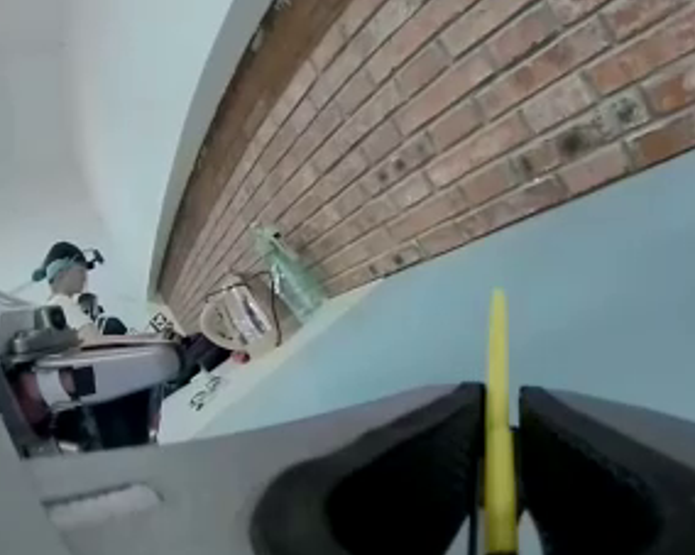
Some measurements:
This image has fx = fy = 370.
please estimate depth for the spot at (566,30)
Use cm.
about 36.9cm

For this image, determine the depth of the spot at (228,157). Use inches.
about 49.3in

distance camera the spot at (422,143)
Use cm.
about 65.3cm

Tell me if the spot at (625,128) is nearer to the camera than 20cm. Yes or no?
no

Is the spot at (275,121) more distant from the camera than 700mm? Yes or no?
yes

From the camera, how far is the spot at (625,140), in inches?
about 15.2in

